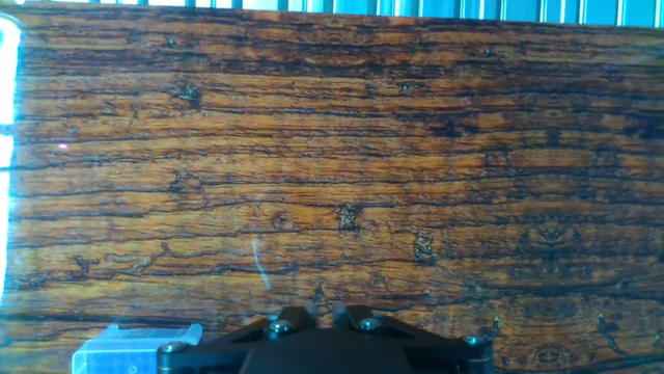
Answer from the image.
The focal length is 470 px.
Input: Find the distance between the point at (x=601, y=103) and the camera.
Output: It's roughly 0.450 metres from the lens.
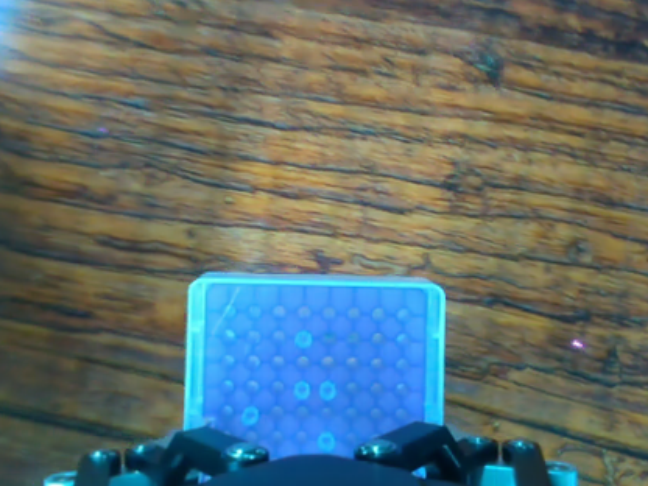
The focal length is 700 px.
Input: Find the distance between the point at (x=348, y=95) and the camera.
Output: It's roughly 0.459 metres from the lens.
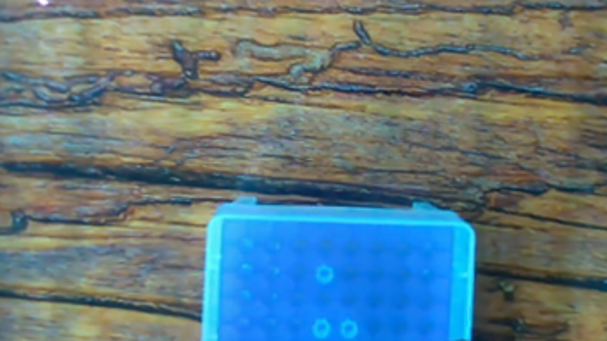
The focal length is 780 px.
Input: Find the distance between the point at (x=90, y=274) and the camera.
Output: It's roughly 0.314 metres from the lens.
